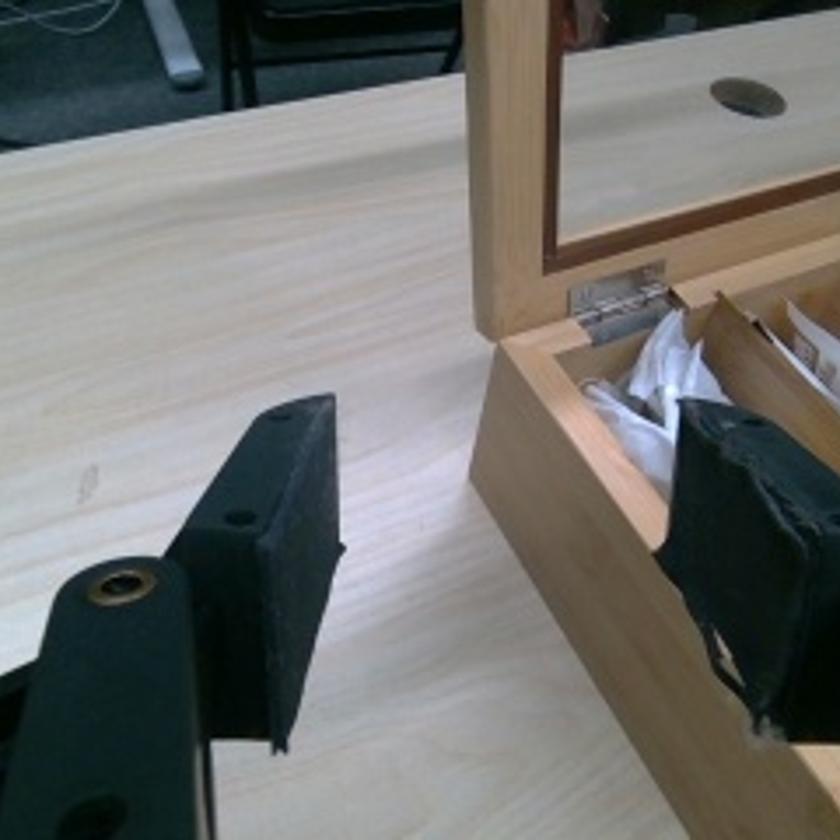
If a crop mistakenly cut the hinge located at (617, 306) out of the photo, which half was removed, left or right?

right

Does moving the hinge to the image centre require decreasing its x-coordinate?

yes

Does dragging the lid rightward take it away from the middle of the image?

yes

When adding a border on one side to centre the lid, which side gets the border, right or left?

right

